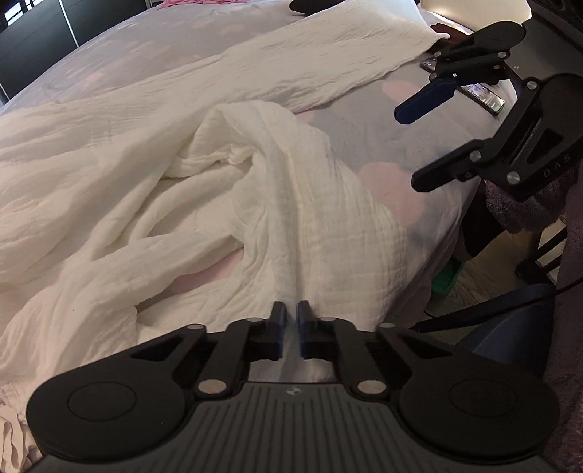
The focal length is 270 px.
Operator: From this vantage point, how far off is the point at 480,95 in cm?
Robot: It's 31.7 centimeters away.
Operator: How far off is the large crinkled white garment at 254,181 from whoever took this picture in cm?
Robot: Looks like 19.3 centimeters.
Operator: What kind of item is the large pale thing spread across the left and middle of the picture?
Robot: A crinkled white cloth or garment
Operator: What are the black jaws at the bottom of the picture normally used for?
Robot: They are used for gripping and picking up objects.
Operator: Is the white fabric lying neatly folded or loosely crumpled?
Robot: Loosely crumpled
